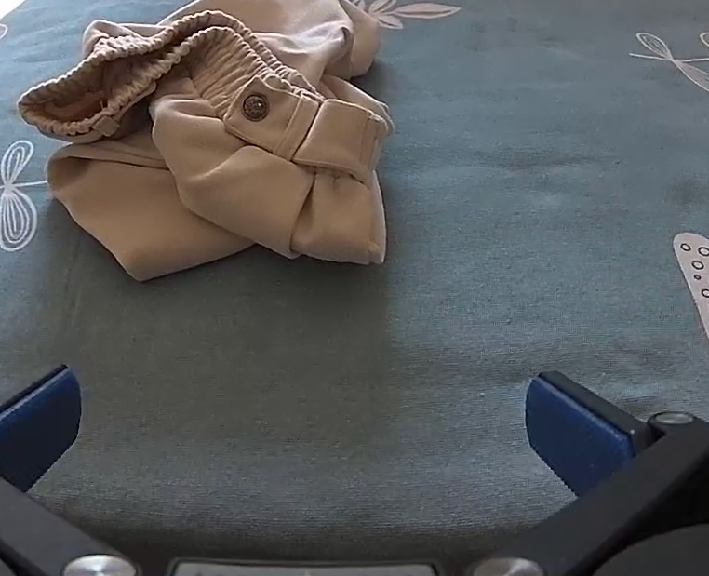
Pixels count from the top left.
For this image, determine the depth of the surface at <133, 208>.
[A] 210 mm [B] 300 mm [C] 430 mm
C

How far is it from the surface at <430, 366> over to the surface at <694, 289>?
[A] 180 mm [B] 114 mm [C] 72 mm
A

So how far away from us is the surface at <141, 440> in this picture?
[A] 1294 mm [B] 840 mm [C] 353 mm [D] 545 mm
C

how far away is the surface at <309, 353> from the camera in this shot
[A] 627 mm [B] 388 mm
B

Is the surface at <430, 366> or the surface at <660, 521> the nearer one?
[A] the surface at <660, 521> [B] the surface at <430, 366>
A

From the camera, how far is the surface at <694, 289>?
[A] 70 mm [B] 125 mm [C] 225 mm [D] 404 mm
D

How far does the surface at <115, 230> lie from the point of view of this shot?
[A] 426 mm [B] 181 mm [C] 277 mm [D] 653 mm
A

